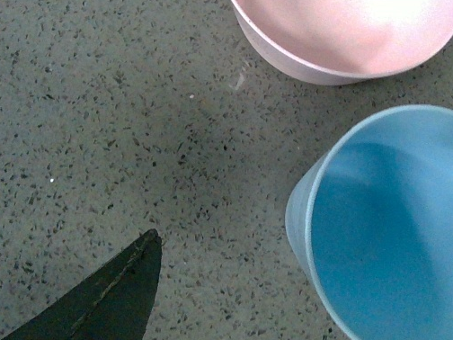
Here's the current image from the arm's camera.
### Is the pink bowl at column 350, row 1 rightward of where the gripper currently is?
yes

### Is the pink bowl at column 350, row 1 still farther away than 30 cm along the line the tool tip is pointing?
no

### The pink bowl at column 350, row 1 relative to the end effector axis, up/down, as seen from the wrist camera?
up: 4.6 cm

